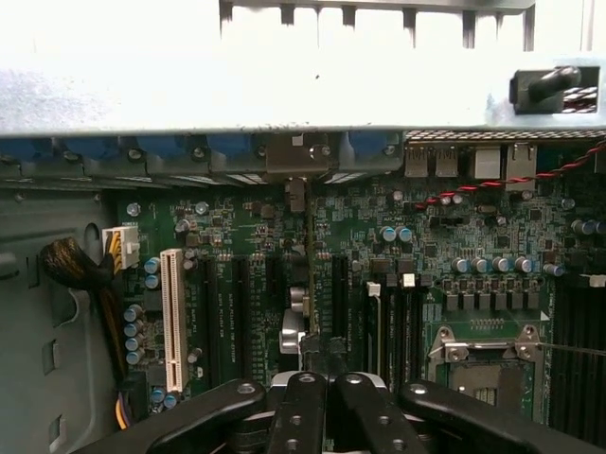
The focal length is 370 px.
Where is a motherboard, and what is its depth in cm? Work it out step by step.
Location: (434, 290)
Opposite edges: (123, 284), (558, 284)
Size in the image = 558 - 123 = 435 px
Physical size ≈ 27.7 cm
Depth = focal length × physical size / size in the image = 370 × 27.7 / 435 = 23.6 cm
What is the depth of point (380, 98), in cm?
7.9
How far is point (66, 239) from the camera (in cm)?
16.8
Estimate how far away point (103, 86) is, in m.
0.08
